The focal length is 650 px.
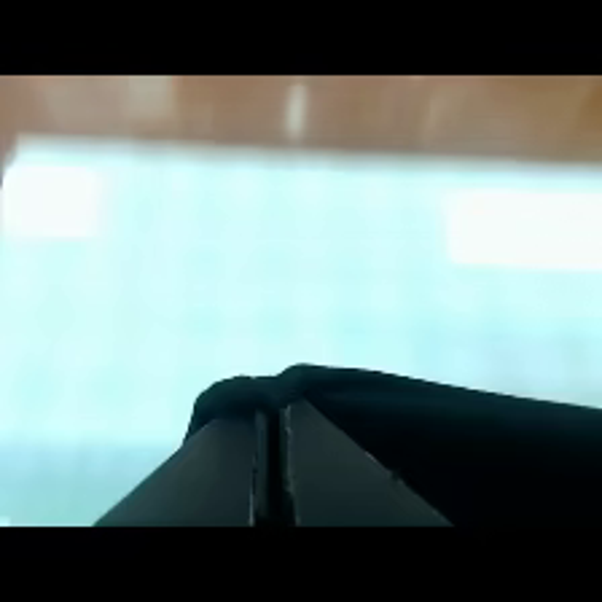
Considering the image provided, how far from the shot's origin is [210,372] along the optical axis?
24.63 inches

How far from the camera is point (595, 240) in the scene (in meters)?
0.735

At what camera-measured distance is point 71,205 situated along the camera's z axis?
0.714m

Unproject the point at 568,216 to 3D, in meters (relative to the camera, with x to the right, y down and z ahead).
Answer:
(0.335, -0.111, 0.751)

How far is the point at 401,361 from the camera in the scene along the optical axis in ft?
2.123

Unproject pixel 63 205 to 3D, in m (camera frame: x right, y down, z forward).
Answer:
(-0.241, -0.117, 0.714)

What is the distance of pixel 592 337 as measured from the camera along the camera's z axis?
67.2 centimetres

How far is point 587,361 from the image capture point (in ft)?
2.160

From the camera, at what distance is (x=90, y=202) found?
2.354ft

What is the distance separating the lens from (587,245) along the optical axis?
2.398 ft

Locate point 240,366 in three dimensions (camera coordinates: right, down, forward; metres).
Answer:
(-0.039, 0.054, 0.631)

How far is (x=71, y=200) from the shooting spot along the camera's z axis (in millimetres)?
718
